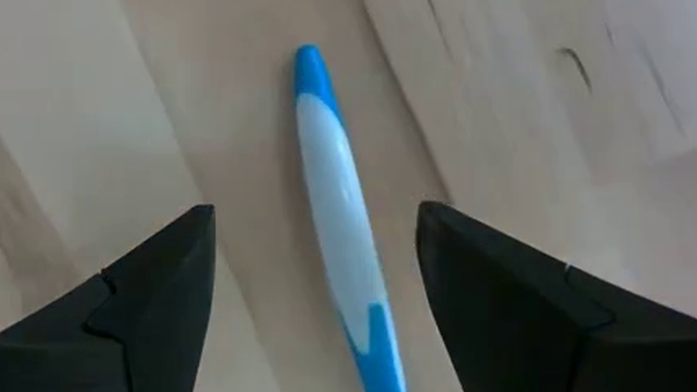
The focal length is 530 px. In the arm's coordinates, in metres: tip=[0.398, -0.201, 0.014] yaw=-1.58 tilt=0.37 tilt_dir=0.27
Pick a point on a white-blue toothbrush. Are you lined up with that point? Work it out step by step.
White-blue toothbrush: at (342, 234)
Spot straight below the gripper: (329, 222)
Gap right in the picture ~ 0.004 m
Gap up in the picture ~ -0.002 m
Picture right, in the arm's axes = (cos(yaw), sin(yaw)) = (cos(-1.58), sin(-1.58)) = (-0.009, -1.000)
Picture up, in the arm's axes = (-sin(yaw), cos(yaw)) = (1.000, -0.009)
Move = gap right * picture right + gap up * picture up = 0.004 * (-0.009, -1.000) + (-0.002) * (1.000, -0.009) = (-0.002, -0.004) m
Target = tip + move = (0.398, -0.201) + (-0.002, -0.004) = (0.396, -0.205) m
Distance to move = sqrt((-0.002)**2 + (-0.004)**2) = 0.004 m
Lined up (within 0.02 m)? 0.004 < 0.02, so yes
